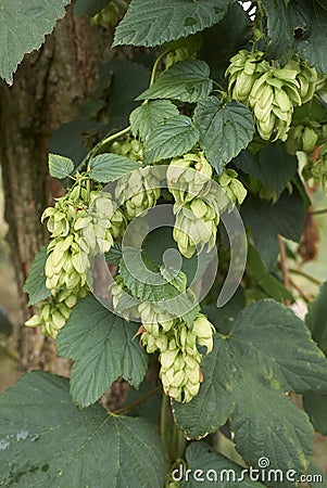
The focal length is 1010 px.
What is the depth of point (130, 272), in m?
0.656
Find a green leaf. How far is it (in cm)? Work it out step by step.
Pixel: (100, 350)
Opposite edges: (87, 296), (109, 387)
Apparent size = sqrt((109 - 87)^2 + (387 - 296)^2) = 94 px
Actual size: about 6.5 cm
Distance = focal length * actual size / apparent size = 1010 * 6.5 / 94 = 69.8 cm
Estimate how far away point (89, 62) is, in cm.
90.1
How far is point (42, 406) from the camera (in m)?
0.770
